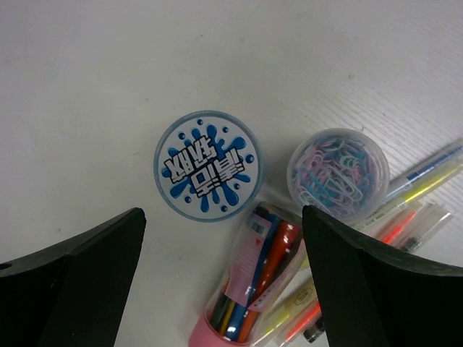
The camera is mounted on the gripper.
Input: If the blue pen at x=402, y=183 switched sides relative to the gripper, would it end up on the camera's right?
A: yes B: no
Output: B
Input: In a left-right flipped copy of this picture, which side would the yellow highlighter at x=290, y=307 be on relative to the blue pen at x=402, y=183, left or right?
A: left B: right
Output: B
